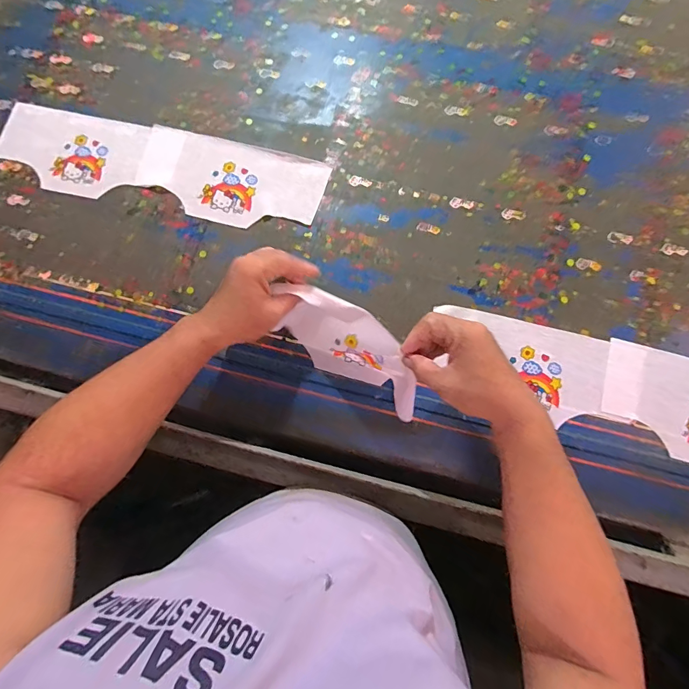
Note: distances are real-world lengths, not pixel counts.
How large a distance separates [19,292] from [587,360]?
2.641 feet

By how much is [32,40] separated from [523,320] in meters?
0.898

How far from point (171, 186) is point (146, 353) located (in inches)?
12.01

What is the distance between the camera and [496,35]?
0.639m

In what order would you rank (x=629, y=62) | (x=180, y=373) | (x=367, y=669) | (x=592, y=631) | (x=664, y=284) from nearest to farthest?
(x=367, y=669)
(x=592, y=631)
(x=180, y=373)
(x=664, y=284)
(x=629, y=62)

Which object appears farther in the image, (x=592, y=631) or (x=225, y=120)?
(x=225, y=120)

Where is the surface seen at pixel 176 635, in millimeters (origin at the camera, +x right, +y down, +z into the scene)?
(-107, 185, 254)

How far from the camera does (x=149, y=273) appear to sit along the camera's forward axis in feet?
1.871

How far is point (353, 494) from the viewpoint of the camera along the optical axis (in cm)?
52.2

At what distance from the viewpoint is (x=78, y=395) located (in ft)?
1.318

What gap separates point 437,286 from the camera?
56.4 centimetres

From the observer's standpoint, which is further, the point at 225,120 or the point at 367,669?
the point at 225,120

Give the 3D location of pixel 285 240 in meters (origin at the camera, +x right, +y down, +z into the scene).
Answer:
(-0.087, -0.152, 0.582)

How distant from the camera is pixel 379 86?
2.056 ft

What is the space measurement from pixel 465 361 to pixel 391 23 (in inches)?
23.45

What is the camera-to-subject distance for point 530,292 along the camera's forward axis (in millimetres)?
562

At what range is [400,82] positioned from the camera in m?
0.627

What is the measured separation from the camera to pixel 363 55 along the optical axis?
640 mm

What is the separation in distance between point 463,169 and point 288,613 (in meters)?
0.597

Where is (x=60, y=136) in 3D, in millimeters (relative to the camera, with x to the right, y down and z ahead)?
(-438, -320, 614)

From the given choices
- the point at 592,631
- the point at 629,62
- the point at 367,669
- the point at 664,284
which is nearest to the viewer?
the point at 367,669

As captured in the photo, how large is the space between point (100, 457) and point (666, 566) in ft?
2.159

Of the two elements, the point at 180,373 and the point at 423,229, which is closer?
the point at 180,373
